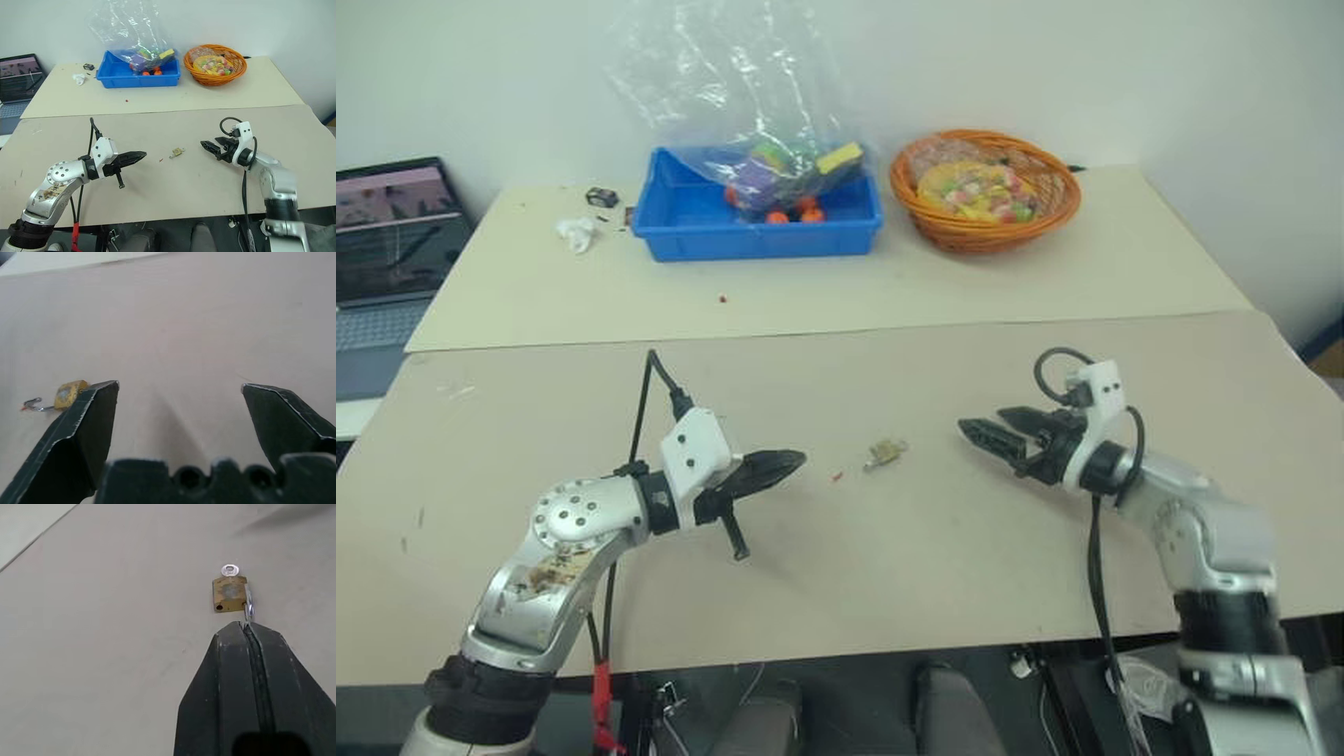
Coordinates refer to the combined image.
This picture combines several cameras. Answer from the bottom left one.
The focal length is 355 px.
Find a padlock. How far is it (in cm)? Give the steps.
Location: (230, 592)
Endpoints: (212, 594), (248, 590)
Apparent size = sqrt((248 - 212)**2 + (594 - 590)**2) = 36 px
True size ~ 2.2 cm
Distance from the camera = focal length * true size / apparent size = 355 * 2.2 / 36 = 21.7 cm
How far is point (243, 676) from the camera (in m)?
0.068
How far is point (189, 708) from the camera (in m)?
0.066
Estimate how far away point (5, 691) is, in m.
0.192
